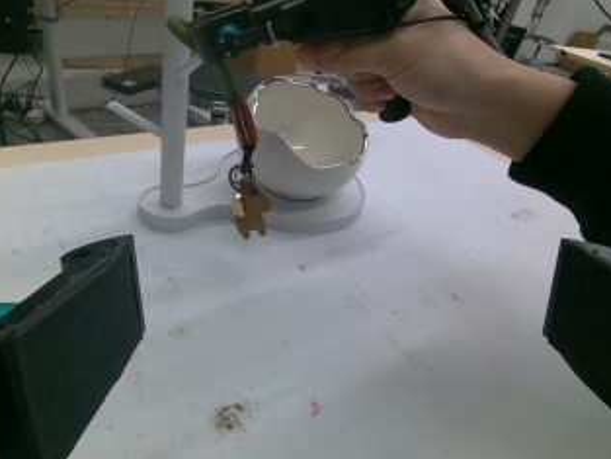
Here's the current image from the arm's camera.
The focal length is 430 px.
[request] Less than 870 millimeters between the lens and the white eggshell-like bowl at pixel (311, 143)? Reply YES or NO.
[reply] YES
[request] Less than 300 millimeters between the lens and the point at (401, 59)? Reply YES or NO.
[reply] YES
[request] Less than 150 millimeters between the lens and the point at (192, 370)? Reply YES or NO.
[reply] NO
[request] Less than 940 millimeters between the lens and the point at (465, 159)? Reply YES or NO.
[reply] YES
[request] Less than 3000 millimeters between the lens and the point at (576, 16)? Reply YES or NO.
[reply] NO
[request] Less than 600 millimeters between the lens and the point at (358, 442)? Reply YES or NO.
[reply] YES
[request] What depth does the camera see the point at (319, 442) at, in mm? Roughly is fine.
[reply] 256 millimeters
